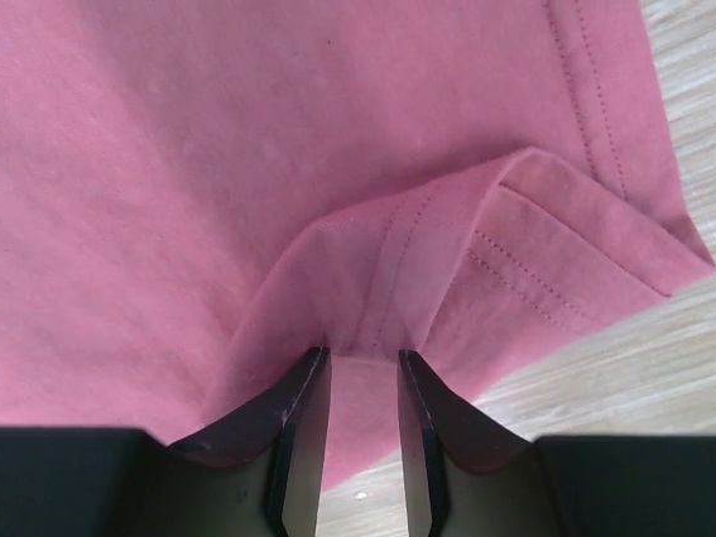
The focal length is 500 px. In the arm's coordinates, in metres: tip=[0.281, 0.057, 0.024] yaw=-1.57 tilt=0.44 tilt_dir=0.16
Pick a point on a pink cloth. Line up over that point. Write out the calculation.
Pink cloth: pixel (214, 188)
Going straight down, the gripper lands at: (361, 352)
Gap right in the picture ≈ -0.043 m
Gap up in the picture ≈ 0.049 m
Picture right, in the arm's axes = (cos(yaw), sin(yaw)) = (cos(-1.57), sin(-1.57)) = (0.001, -1.000)
Picture up, in the arm's axes = (-sin(yaw), cos(yaw)) = (1.000, 0.001)
Move = gap right × picture right + gap up × picture up = -0.043 × (0.001, -1.000) + 0.049 × (1.000, 0.001) = (0.049, 0.043) m
Goal = tip + move = (0.281, 0.057) + (0.049, 0.043) = (0.330, 0.100) m
Distance to move = √(0.049² + 0.043²) = 0.065 m
Already lined up (within 0.02 m)? 0.065 ≥ 0.02, so no
